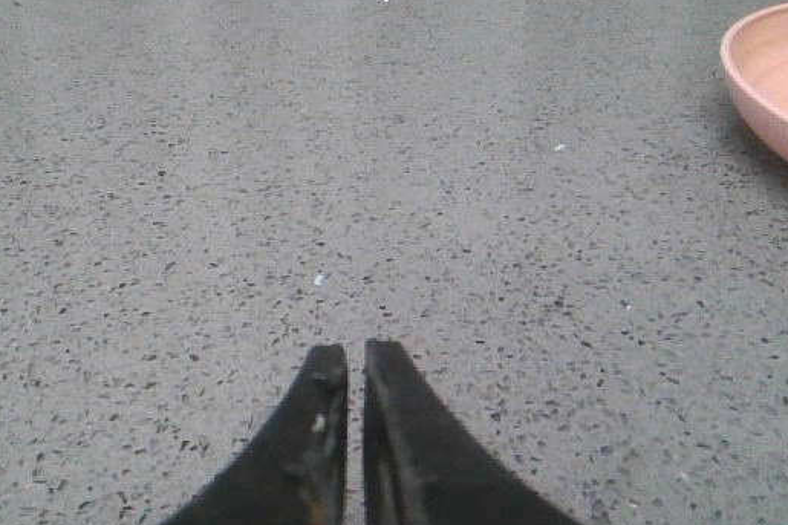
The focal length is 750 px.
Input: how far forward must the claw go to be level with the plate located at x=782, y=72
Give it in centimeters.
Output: 22.4
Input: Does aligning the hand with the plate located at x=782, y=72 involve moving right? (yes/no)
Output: Yes
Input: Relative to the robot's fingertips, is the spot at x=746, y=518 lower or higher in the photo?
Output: Lower
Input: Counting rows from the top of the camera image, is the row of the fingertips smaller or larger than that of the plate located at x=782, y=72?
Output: Larger
